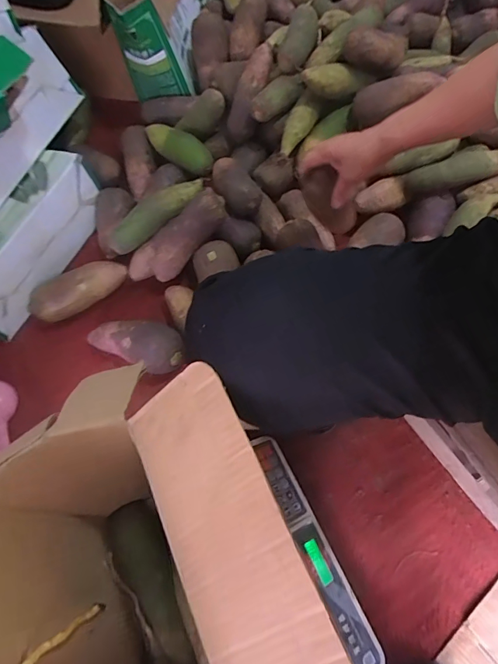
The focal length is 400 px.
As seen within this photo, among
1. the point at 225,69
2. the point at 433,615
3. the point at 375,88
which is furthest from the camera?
the point at 225,69

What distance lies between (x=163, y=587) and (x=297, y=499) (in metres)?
0.212

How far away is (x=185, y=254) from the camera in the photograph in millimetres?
732

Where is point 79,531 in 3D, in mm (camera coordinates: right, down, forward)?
(-177, 210, 449)

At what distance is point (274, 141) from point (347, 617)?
83.4 centimetres

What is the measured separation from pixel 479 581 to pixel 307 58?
0.943 meters

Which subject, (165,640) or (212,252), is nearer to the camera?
(165,640)

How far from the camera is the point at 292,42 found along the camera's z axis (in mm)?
755

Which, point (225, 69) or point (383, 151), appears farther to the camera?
point (225, 69)

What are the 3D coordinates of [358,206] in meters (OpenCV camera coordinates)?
(0.207, -0.236, 0.730)

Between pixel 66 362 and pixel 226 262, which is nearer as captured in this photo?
pixel 226 262

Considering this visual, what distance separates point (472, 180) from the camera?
0.726 meters

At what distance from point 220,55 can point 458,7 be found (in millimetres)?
704

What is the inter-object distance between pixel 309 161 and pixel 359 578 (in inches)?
23.39

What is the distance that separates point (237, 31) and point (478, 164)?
22.88 inches

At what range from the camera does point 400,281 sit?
0.308m

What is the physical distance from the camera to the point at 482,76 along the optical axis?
394mm

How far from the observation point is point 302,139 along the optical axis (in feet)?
2.576

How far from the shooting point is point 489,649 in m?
0.538

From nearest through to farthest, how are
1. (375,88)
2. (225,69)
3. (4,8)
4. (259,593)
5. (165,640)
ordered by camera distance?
(259,593) < (165,640) < (4,8) < (375,88) < (225,69)

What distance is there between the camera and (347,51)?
2.359ft

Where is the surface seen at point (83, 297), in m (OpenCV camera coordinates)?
(-0.295, -0.064, 0.749)

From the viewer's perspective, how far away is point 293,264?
1.016ft
